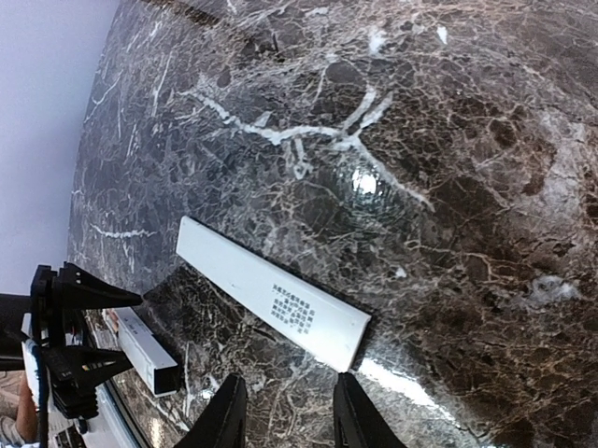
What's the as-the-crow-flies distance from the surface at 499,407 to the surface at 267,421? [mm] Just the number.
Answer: 122
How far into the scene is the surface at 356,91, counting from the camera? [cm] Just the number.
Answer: 12.9
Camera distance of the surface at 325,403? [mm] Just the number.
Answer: 131
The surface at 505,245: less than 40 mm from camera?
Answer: no
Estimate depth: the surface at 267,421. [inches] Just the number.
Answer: 6.1
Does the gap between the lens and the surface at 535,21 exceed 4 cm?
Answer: yes
